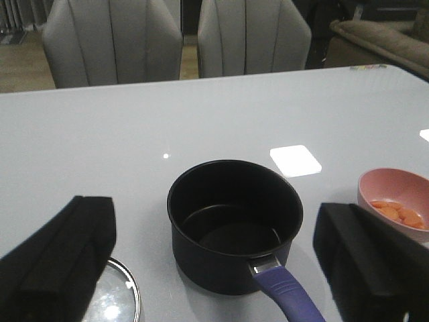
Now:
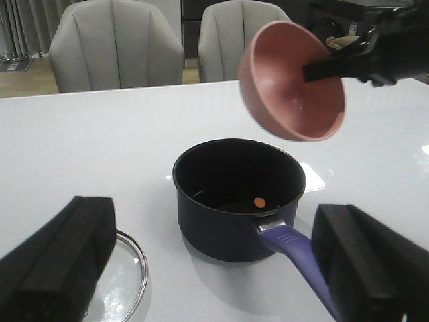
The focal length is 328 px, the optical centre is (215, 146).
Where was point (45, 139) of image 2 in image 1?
[37, 145]
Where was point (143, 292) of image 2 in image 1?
out of view
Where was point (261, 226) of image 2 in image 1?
[255, 267]
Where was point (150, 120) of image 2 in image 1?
[146, 123]
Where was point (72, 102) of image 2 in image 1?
[66, 101]
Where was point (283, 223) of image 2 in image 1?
[278, 264]
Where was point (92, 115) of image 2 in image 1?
[87, 116]
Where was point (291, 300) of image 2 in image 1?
out of view
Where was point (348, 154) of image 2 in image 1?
[347, 167]
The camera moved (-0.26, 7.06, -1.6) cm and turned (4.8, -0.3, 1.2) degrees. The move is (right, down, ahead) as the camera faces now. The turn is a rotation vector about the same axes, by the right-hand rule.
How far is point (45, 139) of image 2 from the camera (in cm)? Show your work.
In image 1: (37, 145)
Lens distortion: small
With the camera's turn undone = (37, 145) rotated by (-4.8, 0.3, -1.2) degrees = (39, 176)
Disparity in y = 176 − 139 = 37 px
Pixels from centre = 176 − 146 = 30 px
Depth = (focal length × move down − pixels from centre × move ahead) ÷ disparity = (328 × 7.06 − 30 × (-1.6)) ÷ 37 = (2315.68 − (-48)) ÷ 37 = 2363.68 ÷ 37 = 63.9 cm
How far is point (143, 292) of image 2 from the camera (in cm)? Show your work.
In image 1: out of view, so can't triangulate
Depth ≈ 36.3 cm
